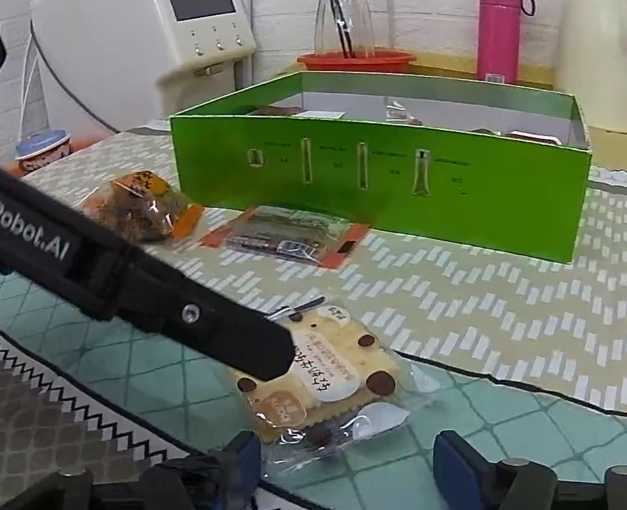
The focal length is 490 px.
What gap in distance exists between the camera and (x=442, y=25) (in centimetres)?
75.7

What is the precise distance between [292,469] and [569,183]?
7.94 inches

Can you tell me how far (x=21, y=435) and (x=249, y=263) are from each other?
156mm

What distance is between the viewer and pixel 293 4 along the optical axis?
2.864 ft

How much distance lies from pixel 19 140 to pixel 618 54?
47.06 inches

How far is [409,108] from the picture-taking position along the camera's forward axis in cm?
46.9

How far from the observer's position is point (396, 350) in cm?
20.9

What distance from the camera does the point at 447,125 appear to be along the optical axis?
1.506ft

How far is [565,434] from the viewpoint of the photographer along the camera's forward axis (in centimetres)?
15.7

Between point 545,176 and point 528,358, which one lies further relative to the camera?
point 545,176

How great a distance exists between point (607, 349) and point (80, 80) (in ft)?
3.322

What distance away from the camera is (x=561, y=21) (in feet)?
1.990

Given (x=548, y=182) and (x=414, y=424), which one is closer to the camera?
(x=414, y=424)

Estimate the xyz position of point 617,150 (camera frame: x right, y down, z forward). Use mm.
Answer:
(350, -133, 499)

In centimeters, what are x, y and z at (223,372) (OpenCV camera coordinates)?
(-3.8, 4.9, 20.4)

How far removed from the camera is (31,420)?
0.596 feet

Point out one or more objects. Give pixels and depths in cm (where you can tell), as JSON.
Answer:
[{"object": "cream jug", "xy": [602, 43], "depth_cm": 54.3}, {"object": "water dispenser", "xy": [147, 17]}, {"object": "glass carafe", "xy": [354, 57]}]

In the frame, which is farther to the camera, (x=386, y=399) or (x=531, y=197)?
(x=531, y=197)
